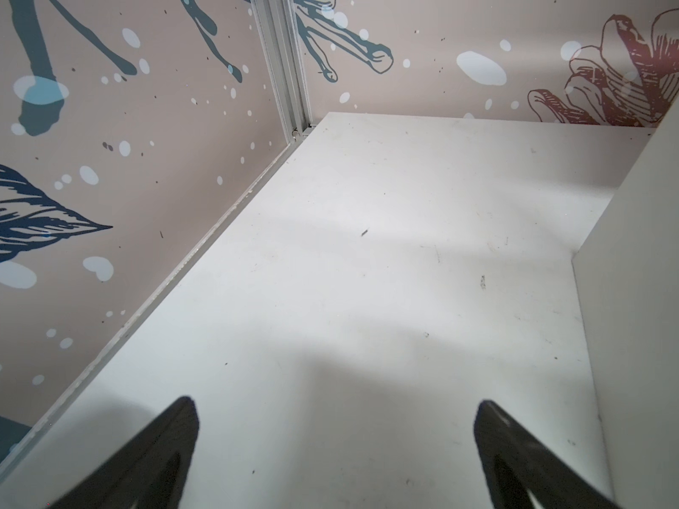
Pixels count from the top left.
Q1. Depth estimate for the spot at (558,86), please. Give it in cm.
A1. 34.4 cm

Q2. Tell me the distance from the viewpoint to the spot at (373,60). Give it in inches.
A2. 15.6 in

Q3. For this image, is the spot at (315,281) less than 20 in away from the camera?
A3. yes

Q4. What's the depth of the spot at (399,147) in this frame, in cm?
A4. 35.1 cm

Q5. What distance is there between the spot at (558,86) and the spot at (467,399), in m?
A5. 0.376 m

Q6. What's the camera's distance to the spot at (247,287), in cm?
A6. 23.8 cm

